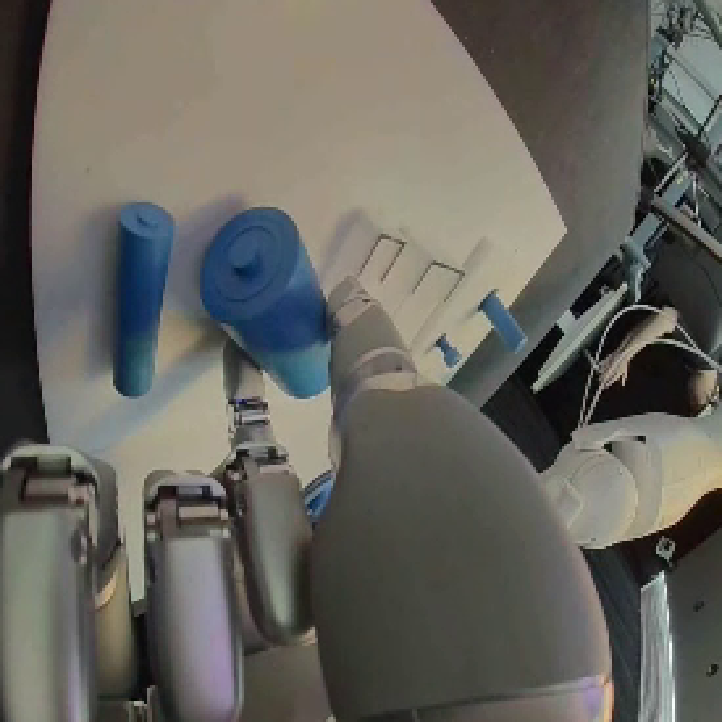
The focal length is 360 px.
**Question:** If you measured straight from the thinner blue rod located at (140, 295) to pixel (463, 211) with a ruler, what would you get (centimeters)? No need to be exact. Number only.
**Answer:** 16

**Question:** Say the depth of the thinner blue rod located at (140, 295). In centimeters, please. No need to be exact. Number only.
**Answer:** 8

**Question:** What's the distance from my viewpoint to pixel (119, 156) (centimeters)? No need to be exact. Number only.
**Answer:** 7

**Question:** Looking at this photo, would you say pixel (463, 211) is nearer to the camera than pixel (431, 129)?
**Answer:** no

**Question:** Out of pixel (248, 64) and pixel (395, 279), which one is the farther away?
**Answer:** pixel (395, 279)

